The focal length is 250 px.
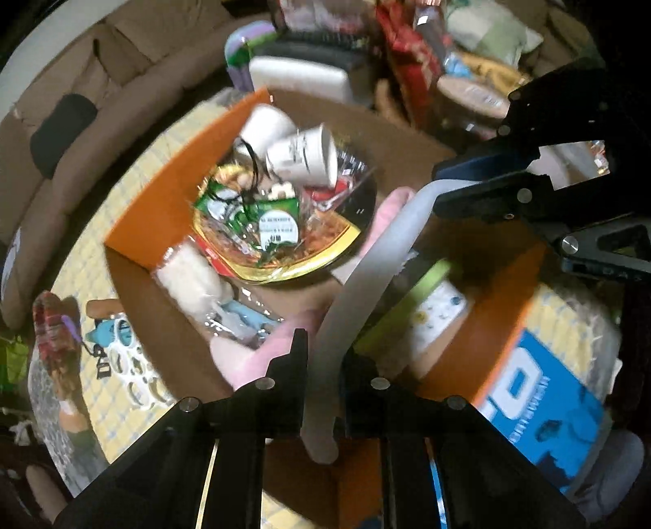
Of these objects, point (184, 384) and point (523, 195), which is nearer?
point (523, 195)

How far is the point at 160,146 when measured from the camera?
34.8 cm

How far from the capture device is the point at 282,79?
0.835 feet

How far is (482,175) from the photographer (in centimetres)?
9.8

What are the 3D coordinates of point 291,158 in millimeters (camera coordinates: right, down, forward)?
(-21, -83, 171)

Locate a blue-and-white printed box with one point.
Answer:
[541,411]

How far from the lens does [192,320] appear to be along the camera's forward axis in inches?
8.55

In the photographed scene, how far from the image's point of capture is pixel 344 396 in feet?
0.25

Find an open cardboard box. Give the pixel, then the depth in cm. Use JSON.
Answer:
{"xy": [171, 191], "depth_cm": 21.0}

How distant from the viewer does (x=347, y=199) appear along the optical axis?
0.20 metres

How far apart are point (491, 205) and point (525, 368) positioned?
132 mm

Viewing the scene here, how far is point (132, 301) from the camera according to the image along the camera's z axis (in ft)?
0.53

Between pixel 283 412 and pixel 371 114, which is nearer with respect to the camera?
pixel 283 412

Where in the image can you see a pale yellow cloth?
[92, 239]

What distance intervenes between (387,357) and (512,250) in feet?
0.47

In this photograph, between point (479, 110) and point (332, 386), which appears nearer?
point (332, 386)

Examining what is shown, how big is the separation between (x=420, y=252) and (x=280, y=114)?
0.17 metres

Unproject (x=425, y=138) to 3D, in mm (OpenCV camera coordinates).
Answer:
(82, -103, 164)

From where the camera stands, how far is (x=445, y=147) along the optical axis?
15.8 cm

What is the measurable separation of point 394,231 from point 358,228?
89 millimetres
